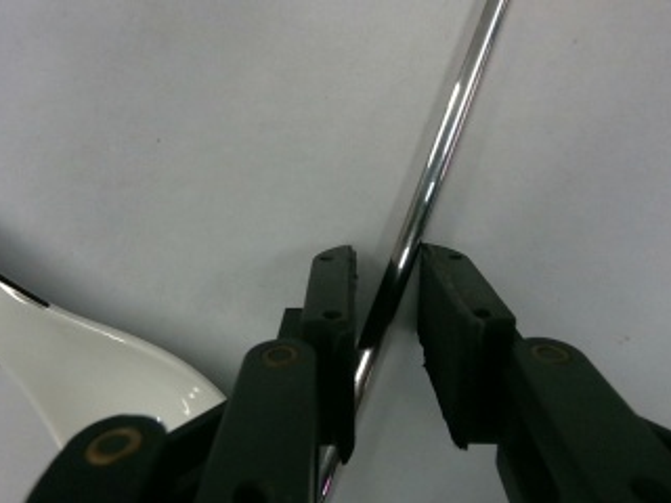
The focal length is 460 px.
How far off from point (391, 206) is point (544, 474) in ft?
0.214

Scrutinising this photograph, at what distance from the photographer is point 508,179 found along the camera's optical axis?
0.106 meters

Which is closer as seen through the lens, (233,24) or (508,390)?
(508,390)

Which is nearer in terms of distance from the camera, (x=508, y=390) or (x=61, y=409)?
(x=508, y=390)

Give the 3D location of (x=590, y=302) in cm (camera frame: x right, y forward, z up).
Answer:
(6.3, 11.1, -1.3)

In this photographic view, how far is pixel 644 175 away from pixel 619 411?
0.241 feet

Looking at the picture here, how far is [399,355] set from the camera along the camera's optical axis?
0.114 metres

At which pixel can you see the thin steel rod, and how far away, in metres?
(430, 166), 0.106 metres

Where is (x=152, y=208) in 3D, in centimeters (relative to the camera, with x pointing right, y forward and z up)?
(-4.3, 10.9, 1.0)

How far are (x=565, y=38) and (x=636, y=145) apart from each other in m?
0.030

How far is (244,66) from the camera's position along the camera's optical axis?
10.3cm

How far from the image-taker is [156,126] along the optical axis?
0.348 ft

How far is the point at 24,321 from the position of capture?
10.9 cm

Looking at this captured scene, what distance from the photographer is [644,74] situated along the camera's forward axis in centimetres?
10.1

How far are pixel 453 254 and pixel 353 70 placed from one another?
4.7cm

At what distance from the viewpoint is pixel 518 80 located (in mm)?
102

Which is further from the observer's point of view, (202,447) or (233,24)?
(233,24)

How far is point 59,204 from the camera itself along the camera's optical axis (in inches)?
4.31
